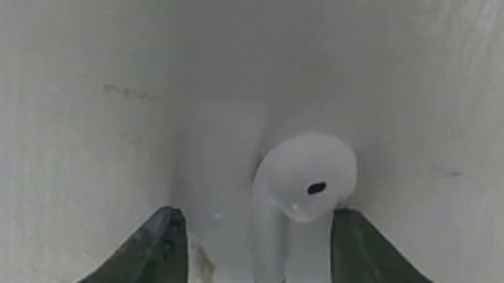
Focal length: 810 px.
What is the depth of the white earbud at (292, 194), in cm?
16.0
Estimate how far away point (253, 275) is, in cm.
15.8
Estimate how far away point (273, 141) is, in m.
0.147
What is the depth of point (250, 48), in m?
0.141
